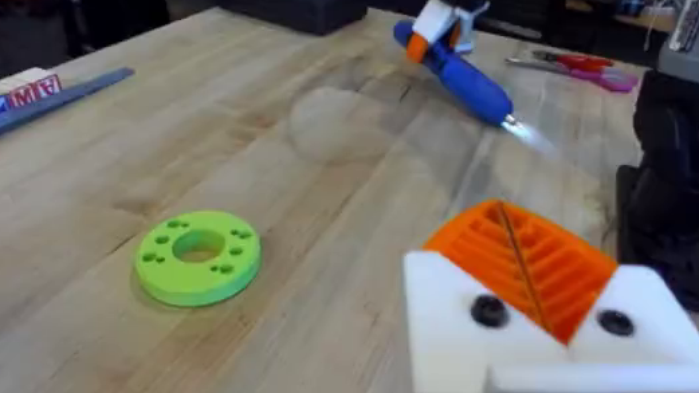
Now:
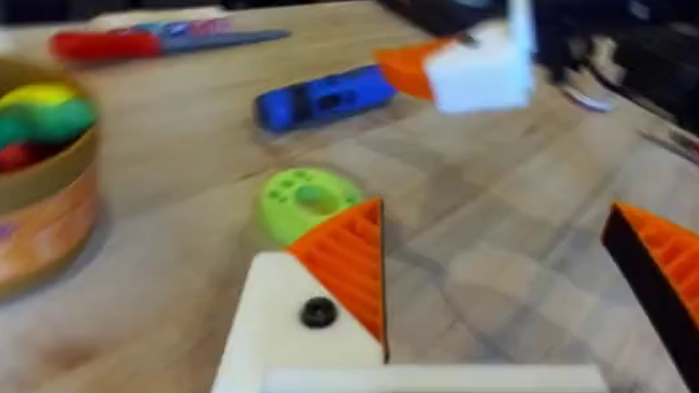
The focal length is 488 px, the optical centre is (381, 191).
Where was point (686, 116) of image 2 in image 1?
[547, 29]
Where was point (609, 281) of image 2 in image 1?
hidden
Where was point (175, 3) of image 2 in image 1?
[10, 72]
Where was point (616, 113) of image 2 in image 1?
[480, 49]
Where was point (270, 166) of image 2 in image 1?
[141, 227]
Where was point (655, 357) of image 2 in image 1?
hidden
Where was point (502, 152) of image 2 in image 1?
[381, 124]
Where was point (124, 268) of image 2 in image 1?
out of view
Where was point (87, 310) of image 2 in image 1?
out of view
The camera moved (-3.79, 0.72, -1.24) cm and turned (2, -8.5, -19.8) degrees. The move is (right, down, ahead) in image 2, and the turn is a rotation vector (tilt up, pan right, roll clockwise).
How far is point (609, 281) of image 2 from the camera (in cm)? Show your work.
Same point in image 1: hidden, so can't triangulate
Depth by eye ≈ 46.3 cm
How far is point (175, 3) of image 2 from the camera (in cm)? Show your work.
Same point in image 1: (10, 72)
Lens distortion: small
With the camera's turn undone = (10, 72) rotated by (-2, 8.5, 19.8) degrees = (167, 4)
Disparity in x = 167 - 175 = -8 px, too small to triangulate
Depth by eye ≈ 259.4 cm
